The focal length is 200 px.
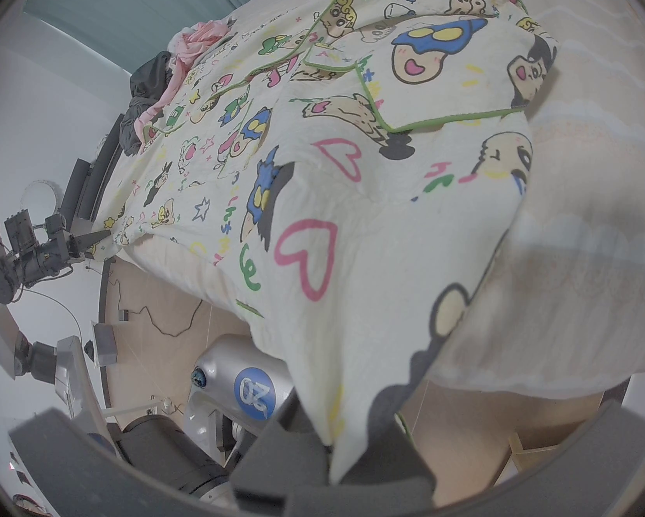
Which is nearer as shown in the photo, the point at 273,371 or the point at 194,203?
the point at 194,203

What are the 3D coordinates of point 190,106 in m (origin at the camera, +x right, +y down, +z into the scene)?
(-0.187, -0.211, 0.206)

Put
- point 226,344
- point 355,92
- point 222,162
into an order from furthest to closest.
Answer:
point 226,344
point 222,162
point 355,92

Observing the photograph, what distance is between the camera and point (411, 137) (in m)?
0.11

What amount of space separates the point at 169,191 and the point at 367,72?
245 millimetres

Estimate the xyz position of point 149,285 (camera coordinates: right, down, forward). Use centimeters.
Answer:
(-113.0, 18.4, 106.8)

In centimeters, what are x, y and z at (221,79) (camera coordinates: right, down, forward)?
(-13.8, -23.7, 19.3)

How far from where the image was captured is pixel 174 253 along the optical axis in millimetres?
181

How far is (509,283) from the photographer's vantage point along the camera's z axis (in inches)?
2.60

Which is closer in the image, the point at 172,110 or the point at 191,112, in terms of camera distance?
the point at 191,112

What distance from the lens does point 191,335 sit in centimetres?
81.2

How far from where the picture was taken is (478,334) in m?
0.07

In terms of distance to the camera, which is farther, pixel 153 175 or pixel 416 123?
pixel 153 175

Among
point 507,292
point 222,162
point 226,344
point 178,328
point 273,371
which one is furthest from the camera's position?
point 178,328

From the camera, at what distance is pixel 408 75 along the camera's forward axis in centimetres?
7.5

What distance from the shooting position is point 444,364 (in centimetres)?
8.5

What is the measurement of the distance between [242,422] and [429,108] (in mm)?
523

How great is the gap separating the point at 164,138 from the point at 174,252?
0.20 m

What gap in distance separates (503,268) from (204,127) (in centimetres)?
29.0

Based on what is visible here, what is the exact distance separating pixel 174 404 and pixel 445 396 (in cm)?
131.8

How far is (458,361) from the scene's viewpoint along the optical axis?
0.265ft

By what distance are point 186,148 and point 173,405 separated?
4.424 ft

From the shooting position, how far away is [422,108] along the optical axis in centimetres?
7.9
